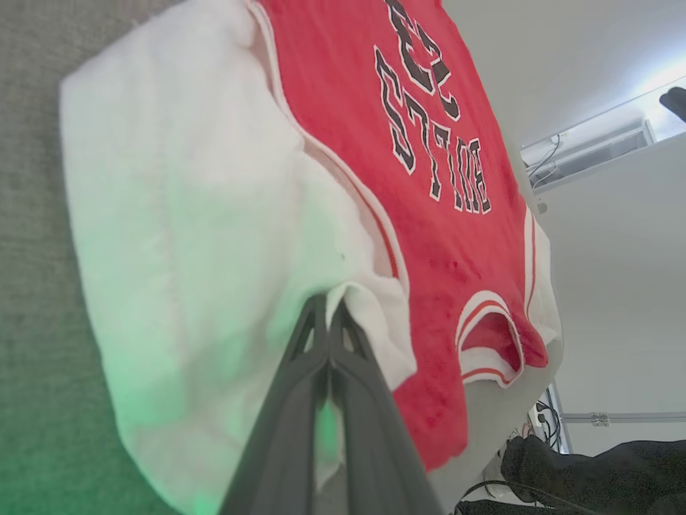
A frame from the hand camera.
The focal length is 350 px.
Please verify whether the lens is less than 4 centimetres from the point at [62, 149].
no
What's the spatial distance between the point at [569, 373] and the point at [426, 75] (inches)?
roughly 52.3 inches
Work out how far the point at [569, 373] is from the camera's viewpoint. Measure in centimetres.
About 123.3 centimetres from the camera.
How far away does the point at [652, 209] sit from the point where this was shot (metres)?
It's 1.098 metres away.
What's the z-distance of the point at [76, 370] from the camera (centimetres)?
Maybe 7.8 centimetres.
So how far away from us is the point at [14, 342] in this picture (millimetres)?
The point at [14, 342] sits about 71 millimetres away.
